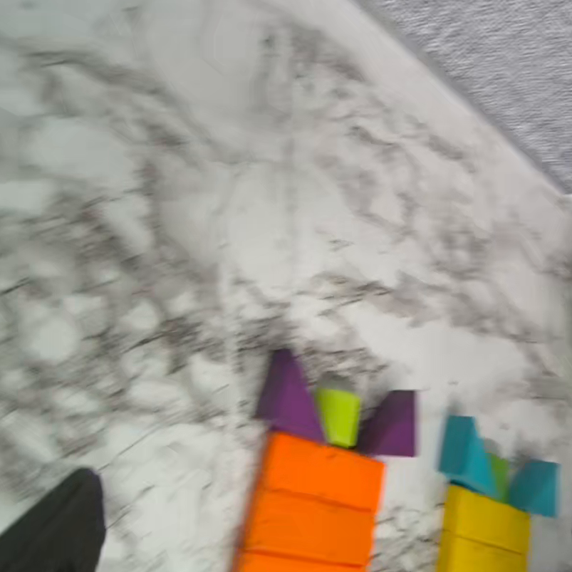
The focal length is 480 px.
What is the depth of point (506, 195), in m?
0.497
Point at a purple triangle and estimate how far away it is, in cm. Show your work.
Location: (283, 403)
Endpoints: (257, 412), (309, 392)
Apparent size = √((309 - 257)² + (412 - 392)²) = 56 px
Real size ≈ 3.3 cm
Depth = focal length · real size / apparent size = 480 · 3.3 / 56 = 28.3 cm
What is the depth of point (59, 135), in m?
0.263
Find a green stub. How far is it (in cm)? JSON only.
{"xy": [340, 406], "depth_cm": 30.8}
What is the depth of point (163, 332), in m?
0.273
